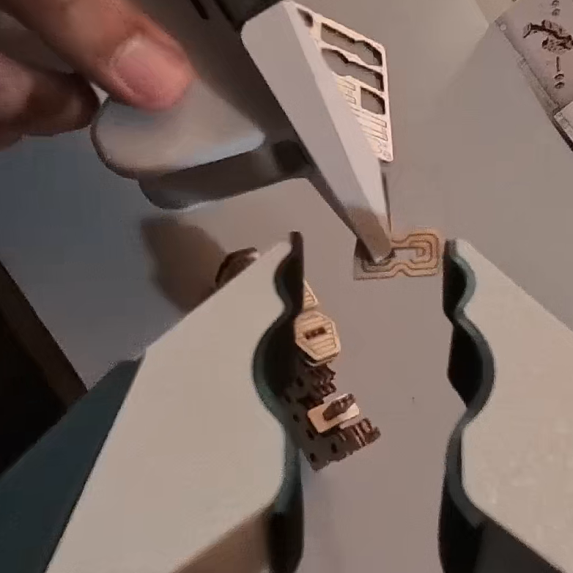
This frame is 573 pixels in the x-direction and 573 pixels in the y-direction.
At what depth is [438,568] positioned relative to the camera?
0.230m

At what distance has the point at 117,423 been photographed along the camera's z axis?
86mm

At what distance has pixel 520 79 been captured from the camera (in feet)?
1.417

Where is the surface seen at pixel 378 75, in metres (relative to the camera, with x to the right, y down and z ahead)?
(0.057, -0.126, 0.350)

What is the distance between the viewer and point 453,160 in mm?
350

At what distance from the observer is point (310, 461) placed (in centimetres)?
21.1

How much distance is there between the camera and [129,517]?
73mm

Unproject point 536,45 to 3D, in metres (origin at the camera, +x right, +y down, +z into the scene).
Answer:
(0.194, -0.185, 0.430)

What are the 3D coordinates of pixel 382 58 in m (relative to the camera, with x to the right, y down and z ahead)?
(0.061, -0.138, 0.355)

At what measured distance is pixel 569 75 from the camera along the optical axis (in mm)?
421

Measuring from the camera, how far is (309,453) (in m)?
0.213

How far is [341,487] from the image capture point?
22.7 cm
